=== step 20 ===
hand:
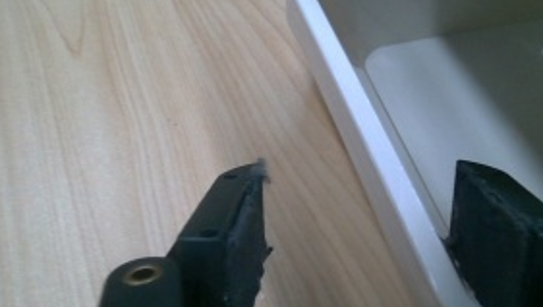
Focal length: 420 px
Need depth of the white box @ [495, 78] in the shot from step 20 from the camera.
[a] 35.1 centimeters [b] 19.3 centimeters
[b] 19.3 centimeters
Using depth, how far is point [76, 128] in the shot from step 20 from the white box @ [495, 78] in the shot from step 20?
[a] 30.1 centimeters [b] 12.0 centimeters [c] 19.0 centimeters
[c] 19.0 centimeters
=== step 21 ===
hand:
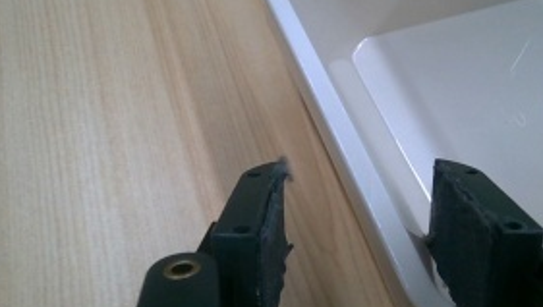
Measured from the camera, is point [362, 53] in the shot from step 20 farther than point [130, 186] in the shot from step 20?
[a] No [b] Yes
[b] Yes
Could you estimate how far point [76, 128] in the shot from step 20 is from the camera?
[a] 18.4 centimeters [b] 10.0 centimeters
[a] 18.4 centimeters
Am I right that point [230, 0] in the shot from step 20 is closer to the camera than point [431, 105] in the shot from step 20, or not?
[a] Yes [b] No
[b] No
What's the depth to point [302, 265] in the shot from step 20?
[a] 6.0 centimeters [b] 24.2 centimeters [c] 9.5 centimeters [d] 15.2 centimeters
[d] 15.2 centimeters
